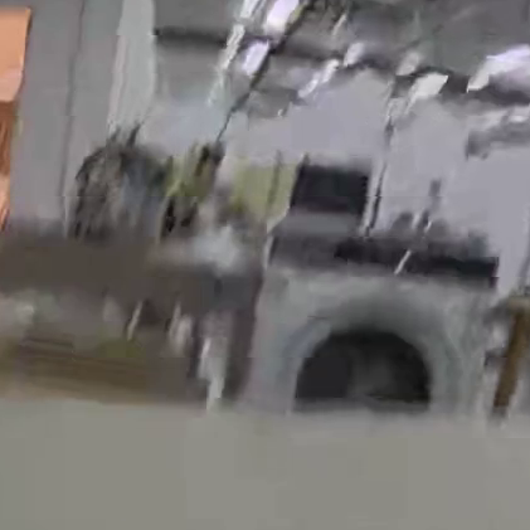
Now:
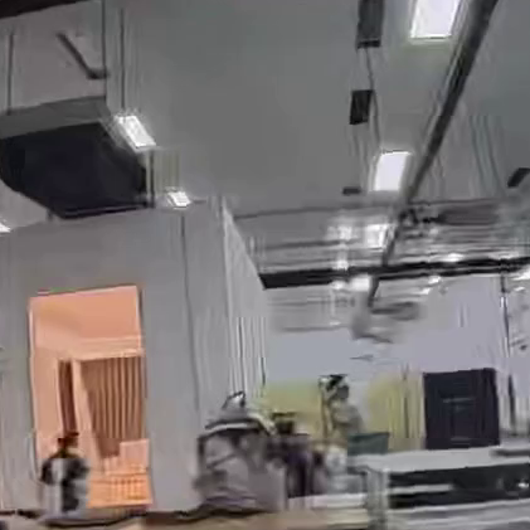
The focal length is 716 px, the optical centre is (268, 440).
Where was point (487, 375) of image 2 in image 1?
[361, 179]
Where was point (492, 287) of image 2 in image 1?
[383, 94]
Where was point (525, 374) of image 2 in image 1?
[396, 187]
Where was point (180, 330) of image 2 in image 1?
[62, 74]
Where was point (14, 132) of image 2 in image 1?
out of view
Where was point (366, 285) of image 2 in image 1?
[258, 61]
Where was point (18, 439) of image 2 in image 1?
out of view
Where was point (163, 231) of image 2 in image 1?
out of view
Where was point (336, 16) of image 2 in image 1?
out of view
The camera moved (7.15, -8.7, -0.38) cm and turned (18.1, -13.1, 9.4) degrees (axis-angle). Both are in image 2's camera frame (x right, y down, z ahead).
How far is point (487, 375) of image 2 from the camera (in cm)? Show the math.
In image 1: (361, 179)
Lens distortion: too large to triangulate
Depth by eye ≈ 834.0 cm
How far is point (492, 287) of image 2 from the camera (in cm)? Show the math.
In image 1: (383, 94)
Lens distortion: too large to triangulate
Depth by eye ≈ 856.7 cm
